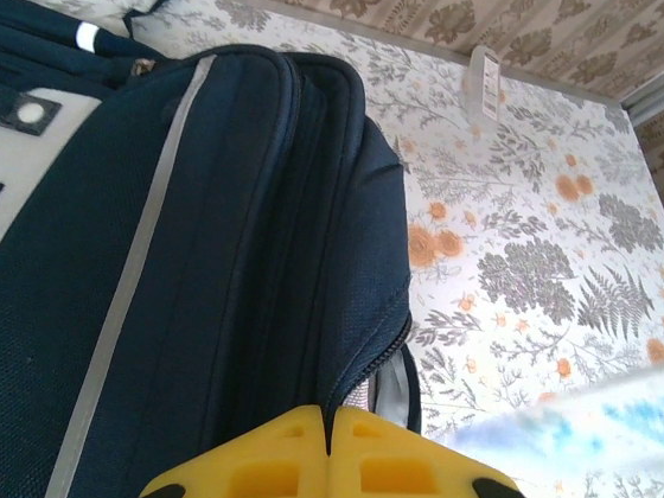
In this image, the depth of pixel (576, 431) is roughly 0.482 m.
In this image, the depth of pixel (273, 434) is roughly 0.077 m.
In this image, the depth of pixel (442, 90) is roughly 0.591 m.
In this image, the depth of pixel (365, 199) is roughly 0.128 m.
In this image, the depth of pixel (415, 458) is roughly 0.071 m.
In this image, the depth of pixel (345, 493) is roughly 0.061 m.
